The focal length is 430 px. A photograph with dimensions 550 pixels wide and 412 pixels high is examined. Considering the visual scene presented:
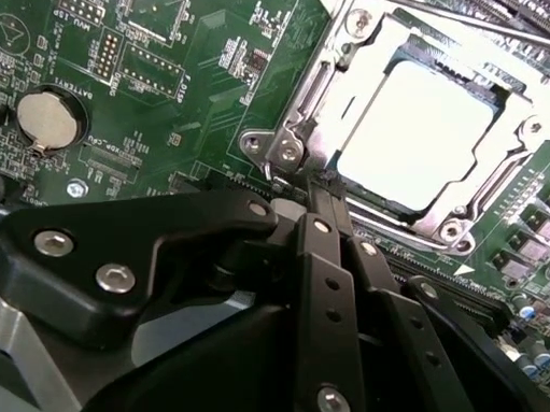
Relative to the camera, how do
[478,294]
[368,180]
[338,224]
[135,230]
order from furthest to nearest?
1. [478,294]
2. [368,180]
3. [338,224]
4. [135,230]

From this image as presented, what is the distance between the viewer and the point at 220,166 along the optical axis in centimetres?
15.8

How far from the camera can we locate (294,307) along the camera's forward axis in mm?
86

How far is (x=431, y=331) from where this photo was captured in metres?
0.091

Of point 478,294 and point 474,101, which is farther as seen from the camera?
point 478,294

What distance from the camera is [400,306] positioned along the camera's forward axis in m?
0.096

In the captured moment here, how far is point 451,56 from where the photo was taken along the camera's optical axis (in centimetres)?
13.5

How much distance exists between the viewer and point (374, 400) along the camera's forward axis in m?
0.078

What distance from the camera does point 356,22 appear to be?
129mm

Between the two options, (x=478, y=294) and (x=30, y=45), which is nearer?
(x=30, y=45)

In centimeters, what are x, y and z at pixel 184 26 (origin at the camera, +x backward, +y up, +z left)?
(-13.7, 5.7, 2.8)

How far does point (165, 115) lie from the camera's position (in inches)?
5.93

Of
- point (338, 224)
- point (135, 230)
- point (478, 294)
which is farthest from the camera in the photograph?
point (478, 294)

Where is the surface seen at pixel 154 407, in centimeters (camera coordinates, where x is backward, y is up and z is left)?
(-6.0, -2.9, 1.7)

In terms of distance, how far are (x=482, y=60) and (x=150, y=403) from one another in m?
0.136

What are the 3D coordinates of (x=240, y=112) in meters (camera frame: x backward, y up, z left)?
(-0.149, 0.032, 0.012)

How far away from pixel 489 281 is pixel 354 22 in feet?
0.398

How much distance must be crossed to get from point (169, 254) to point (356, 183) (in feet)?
0.268

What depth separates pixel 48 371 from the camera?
0.065 m

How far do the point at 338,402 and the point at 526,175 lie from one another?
13.2 centimetres

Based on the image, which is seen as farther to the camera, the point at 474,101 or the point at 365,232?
the point at 365,232

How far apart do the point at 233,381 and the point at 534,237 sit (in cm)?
14.5
